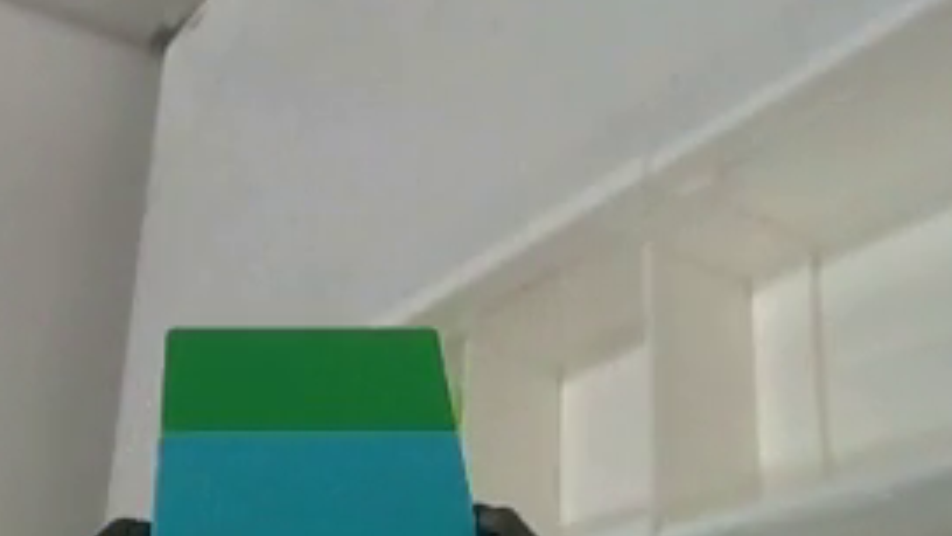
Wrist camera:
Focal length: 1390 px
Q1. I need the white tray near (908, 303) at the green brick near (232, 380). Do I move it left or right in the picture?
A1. Left.

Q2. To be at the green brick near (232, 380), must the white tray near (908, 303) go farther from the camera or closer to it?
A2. Closer.

